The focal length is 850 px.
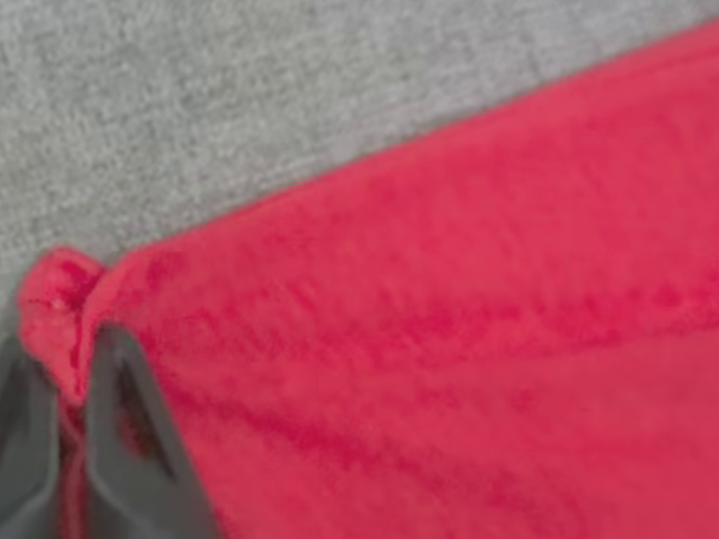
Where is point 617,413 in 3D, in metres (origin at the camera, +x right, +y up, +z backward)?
(0.029, -0.017, -0.113)

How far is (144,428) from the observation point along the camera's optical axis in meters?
0.08

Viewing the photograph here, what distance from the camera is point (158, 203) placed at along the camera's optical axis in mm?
94

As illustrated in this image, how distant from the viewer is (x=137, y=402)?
8.3 centimetres

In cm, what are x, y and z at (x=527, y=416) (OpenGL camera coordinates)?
(1.9, -1.7, -10.8)

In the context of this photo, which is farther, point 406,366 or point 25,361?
point 406,366

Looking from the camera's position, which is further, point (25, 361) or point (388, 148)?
point (388, 148)

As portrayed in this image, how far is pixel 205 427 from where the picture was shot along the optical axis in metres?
0.09

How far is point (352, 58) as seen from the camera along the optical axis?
0.350 ft

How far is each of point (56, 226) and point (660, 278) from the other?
0.07 meters

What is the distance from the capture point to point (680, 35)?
126 millimetres

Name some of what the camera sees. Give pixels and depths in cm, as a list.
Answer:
- garment (634, 477): 11.2 cm

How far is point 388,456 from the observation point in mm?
101

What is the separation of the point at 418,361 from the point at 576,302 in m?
0.02

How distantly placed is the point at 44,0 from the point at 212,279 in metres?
0.04

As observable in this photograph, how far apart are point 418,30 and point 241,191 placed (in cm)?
3.1

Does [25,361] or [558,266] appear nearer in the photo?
[25,361]

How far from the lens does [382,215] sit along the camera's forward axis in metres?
0.10
